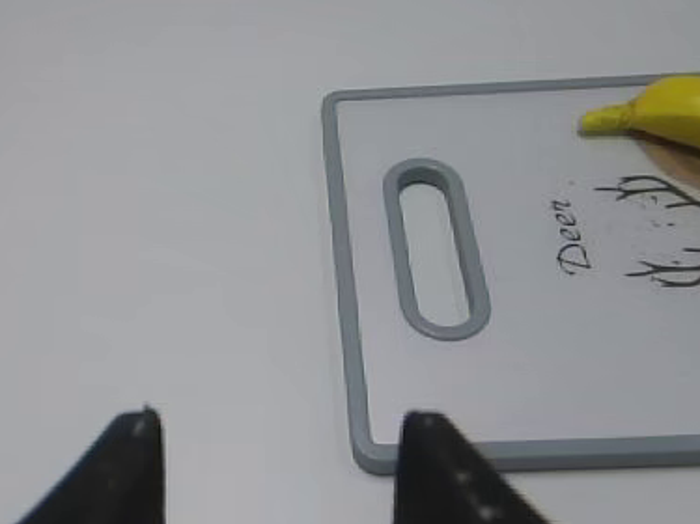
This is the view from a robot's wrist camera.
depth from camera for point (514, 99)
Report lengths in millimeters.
508 millimeters
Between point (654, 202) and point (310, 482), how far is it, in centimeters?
21.9 centimeters
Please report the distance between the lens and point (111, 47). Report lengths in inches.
21.5 inches
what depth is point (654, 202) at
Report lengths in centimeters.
46.1 centimeters
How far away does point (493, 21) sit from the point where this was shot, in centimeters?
56.0 centimeters
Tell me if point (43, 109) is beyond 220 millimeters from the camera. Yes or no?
Yes
